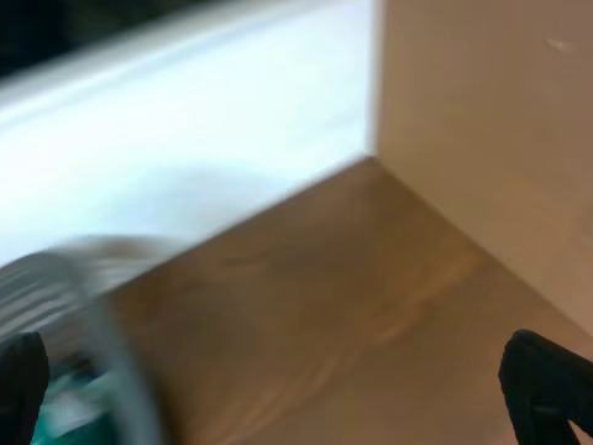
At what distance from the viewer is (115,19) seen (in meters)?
0.530

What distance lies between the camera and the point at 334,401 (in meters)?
0.576

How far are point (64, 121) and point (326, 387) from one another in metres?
0.515

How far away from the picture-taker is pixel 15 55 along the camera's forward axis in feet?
1.608

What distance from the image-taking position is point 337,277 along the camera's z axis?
707 mm

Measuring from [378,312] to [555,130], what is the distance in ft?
1.165

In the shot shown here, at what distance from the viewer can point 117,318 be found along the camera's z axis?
69.5cm

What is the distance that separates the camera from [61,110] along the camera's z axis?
1.621ft

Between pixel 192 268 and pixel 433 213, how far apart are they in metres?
0.471

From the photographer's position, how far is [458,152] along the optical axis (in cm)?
65.5

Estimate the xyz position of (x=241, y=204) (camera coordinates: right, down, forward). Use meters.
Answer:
(-0.108, -0.035, 0.779)

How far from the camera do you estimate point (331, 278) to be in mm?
706

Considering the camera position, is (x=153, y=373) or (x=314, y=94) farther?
(x=314, y=94)

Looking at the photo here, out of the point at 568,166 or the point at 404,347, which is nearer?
the point at 568,166

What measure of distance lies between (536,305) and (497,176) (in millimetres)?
218

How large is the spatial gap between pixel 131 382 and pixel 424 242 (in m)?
0.528

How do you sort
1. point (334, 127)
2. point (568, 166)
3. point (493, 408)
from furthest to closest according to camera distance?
1. point (334, 127)
2. point (493, 408)
3. point (568, 166)

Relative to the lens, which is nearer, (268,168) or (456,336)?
(456,336)

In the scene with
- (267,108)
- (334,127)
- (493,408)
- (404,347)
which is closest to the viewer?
(493,408)

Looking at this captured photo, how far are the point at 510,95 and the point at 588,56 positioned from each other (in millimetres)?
104

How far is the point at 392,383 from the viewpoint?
58.4cm

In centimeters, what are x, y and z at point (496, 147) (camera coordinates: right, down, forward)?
(28.6, -10.7, 58.3)

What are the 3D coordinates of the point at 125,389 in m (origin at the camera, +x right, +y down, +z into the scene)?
(-0.198, 0.193, 0.453)
